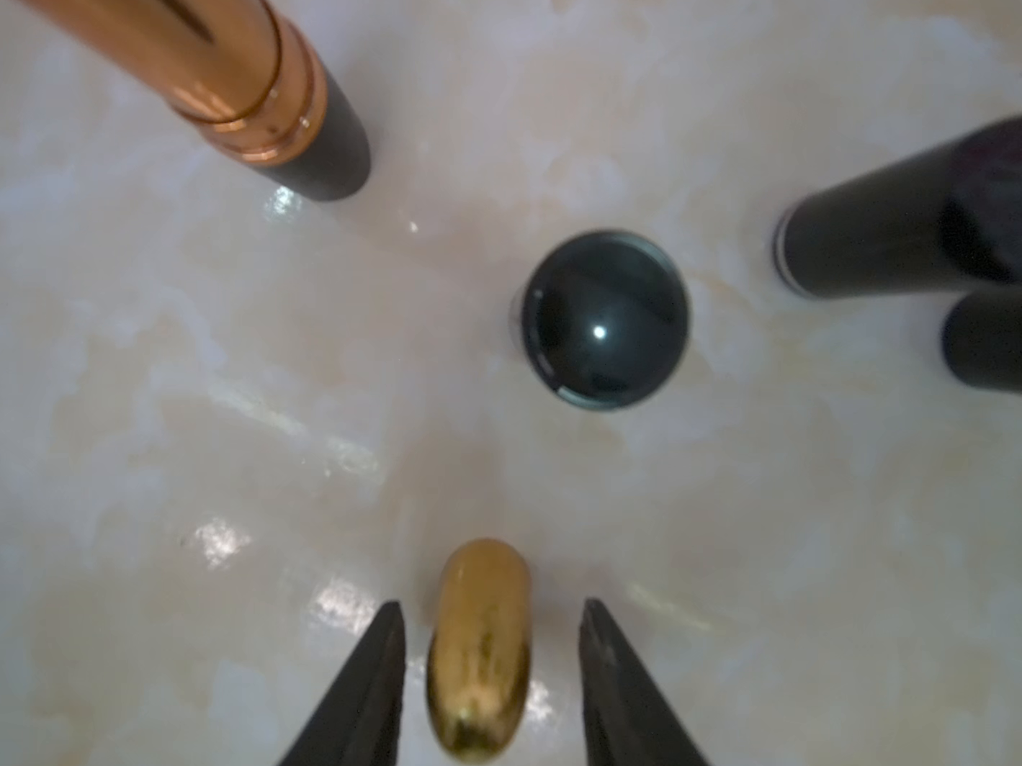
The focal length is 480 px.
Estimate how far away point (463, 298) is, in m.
0.10
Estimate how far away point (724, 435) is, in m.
0.10
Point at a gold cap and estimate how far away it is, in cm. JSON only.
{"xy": [478, 664], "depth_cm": 7.5}
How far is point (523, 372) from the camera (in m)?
0.10
